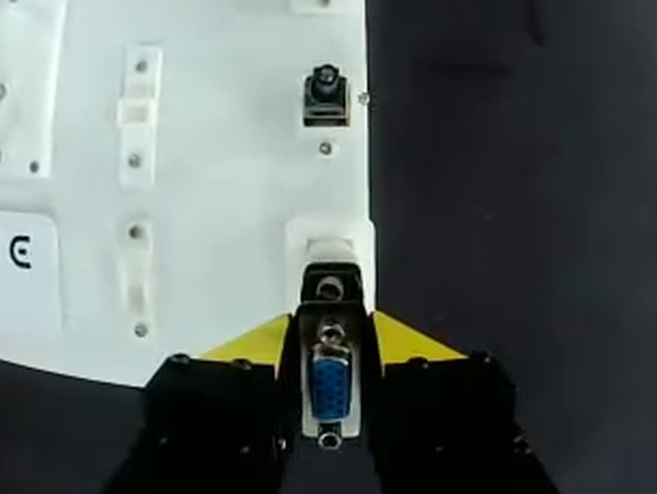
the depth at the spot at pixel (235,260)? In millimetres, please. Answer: about 181 millimetres
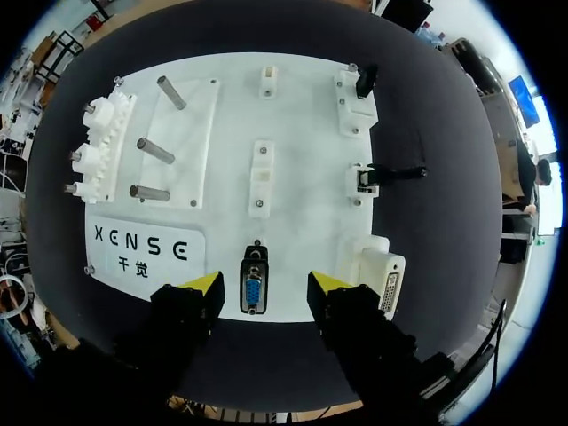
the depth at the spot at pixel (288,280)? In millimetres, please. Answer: about 141 millimetres
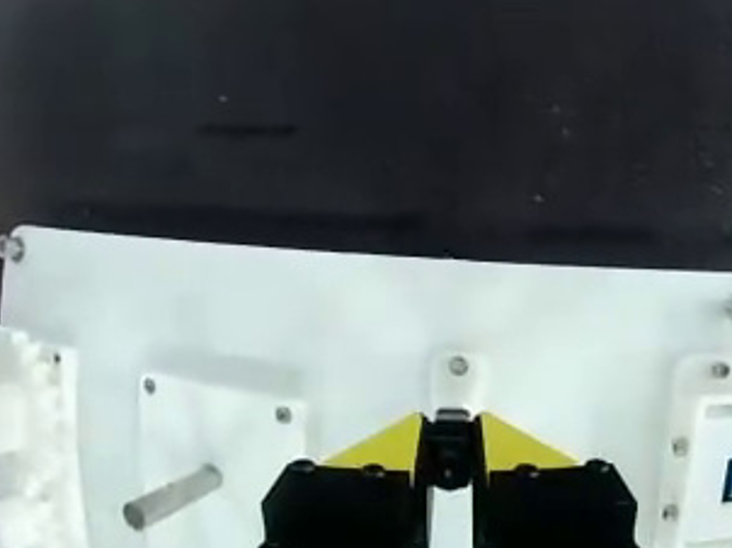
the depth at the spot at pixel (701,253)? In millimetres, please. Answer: about 136 millimetres
